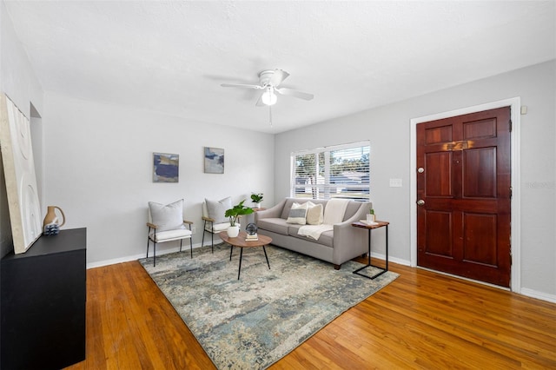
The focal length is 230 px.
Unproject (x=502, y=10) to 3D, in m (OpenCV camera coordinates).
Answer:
(1.68, -1.30, 1.73)

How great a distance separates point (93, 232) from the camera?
3.48m

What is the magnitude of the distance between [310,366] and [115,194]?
3.66 m

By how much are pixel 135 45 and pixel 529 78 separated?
13.4ft

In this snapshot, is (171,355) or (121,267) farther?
(121,267)

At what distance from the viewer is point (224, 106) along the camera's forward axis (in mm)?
3734

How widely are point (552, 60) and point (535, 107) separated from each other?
0.47m

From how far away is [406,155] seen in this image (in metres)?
3.50

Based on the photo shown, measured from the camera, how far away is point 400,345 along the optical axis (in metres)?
1.79

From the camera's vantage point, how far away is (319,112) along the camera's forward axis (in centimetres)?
409

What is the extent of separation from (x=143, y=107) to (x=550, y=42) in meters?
4.95

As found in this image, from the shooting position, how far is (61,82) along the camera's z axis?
2.86 m

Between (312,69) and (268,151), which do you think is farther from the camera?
(268,151)

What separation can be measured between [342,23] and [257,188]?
4.04m

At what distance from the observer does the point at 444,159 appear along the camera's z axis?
3137 millimetres

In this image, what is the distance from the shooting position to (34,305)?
4.92ft

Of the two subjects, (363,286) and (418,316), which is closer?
(418,316)

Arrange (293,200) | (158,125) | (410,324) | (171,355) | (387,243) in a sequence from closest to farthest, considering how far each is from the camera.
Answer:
1. (171,355)
2. (410,324)
3. (387,243)
4. (158,125)
5. (293,200)

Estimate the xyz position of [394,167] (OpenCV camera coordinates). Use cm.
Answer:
(183, -28, 362)

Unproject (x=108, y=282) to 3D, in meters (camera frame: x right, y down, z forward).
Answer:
(-2.15, 1.23, 2.92)

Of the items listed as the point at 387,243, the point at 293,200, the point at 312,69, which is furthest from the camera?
the point at 293,200

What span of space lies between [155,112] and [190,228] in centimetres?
212

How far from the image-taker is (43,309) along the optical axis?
153 cm
